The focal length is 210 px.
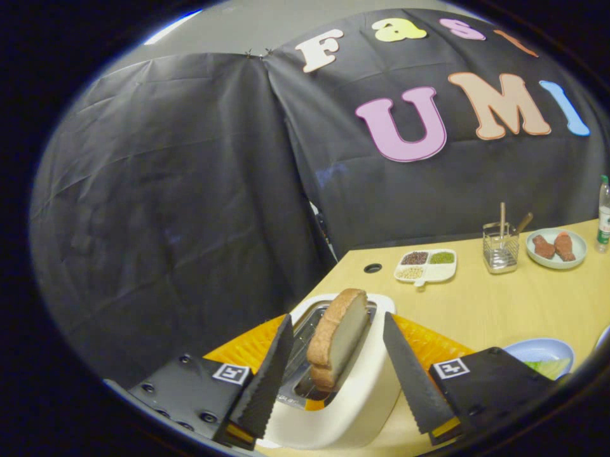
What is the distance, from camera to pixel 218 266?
570 millimetres

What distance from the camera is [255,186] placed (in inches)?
28.54

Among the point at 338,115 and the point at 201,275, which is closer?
the point at 201,275

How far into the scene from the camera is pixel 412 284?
44.3 centimetres

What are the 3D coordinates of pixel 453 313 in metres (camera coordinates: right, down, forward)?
(0.273, 0.187, 0.287)

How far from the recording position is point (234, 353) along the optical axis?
0.274ft

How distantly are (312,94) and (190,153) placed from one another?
619mm

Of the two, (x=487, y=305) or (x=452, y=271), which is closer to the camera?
(x=487, y=305)

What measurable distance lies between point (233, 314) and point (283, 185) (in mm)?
569

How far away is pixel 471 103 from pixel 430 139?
0.25 meters

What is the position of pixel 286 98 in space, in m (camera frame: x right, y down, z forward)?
(-0.125, -0.725, 0.823)

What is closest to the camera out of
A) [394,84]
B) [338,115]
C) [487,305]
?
[487,305]

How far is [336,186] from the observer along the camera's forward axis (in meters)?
0.86

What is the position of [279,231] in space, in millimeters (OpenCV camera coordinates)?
(-94, 14, 775)

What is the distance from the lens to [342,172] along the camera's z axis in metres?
0.82

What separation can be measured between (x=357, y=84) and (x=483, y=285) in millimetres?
918

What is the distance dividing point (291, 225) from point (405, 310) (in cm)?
55.7

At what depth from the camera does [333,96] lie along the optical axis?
722 millimetres

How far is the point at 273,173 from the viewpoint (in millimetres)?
787

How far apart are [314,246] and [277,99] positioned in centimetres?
84.3

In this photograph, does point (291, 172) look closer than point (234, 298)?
No

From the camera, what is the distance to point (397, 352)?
0.09 meters

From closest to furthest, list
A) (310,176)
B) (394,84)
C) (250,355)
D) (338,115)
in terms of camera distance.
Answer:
(250,355) < (394,84) < (338,115) < (310,176)
